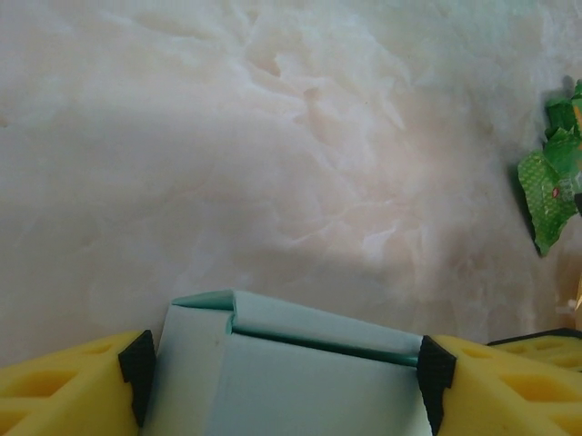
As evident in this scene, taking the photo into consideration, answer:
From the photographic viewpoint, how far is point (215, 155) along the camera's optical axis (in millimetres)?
115

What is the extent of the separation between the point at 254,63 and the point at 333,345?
98 millimetres

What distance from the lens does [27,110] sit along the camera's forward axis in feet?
0.29

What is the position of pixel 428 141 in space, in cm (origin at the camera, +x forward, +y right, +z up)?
(17.8, 7.2, 4.0)

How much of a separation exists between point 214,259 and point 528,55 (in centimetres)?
28.1

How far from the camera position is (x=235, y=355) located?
2.72 inches

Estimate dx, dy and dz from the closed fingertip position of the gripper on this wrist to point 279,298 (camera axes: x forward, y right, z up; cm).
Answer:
(2.8, -0.3, 0.8)

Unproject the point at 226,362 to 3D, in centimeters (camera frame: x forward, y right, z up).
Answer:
(6.8, -1.1, -2.7)

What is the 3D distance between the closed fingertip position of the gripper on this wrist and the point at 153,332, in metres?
0.04

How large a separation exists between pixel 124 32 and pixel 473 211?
7.11 inches

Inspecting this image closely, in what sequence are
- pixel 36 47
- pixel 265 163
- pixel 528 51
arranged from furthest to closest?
pixel 528 51 > pixel 265 163 > pixel 36 47

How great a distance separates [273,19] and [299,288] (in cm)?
10.0

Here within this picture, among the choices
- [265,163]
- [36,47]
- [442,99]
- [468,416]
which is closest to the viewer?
[468,416]

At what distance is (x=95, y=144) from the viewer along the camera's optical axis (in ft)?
0.32

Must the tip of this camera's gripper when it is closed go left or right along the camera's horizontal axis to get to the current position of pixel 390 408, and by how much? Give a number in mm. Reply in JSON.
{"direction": "right", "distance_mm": 26}

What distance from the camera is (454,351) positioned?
0.08m

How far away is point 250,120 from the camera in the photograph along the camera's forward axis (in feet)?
0.40

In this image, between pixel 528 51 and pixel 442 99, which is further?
pixel 528 51

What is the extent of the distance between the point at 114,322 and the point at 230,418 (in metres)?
0.04

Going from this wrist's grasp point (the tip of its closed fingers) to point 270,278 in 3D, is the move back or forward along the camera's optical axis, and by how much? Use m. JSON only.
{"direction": "forward", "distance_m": 0.026}

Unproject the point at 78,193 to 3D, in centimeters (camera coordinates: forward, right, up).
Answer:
(9.2, -5.4, 0.7)

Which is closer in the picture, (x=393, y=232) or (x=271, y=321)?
(x=271, y=321)

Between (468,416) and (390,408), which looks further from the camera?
(390,408)

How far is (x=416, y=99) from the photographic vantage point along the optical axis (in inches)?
6.95

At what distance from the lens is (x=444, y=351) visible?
0.08 meters

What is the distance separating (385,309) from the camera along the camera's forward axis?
0.15 meters
